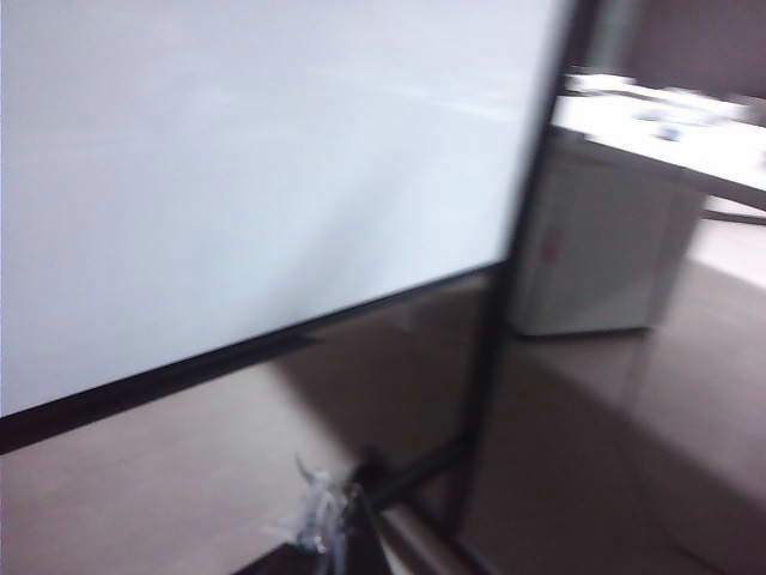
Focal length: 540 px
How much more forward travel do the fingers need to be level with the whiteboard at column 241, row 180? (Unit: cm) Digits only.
37.3
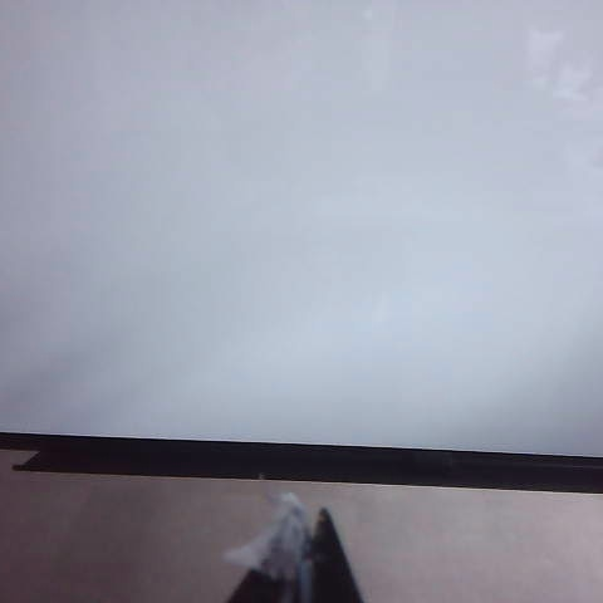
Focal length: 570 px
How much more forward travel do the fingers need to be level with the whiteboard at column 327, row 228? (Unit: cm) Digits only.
30.0
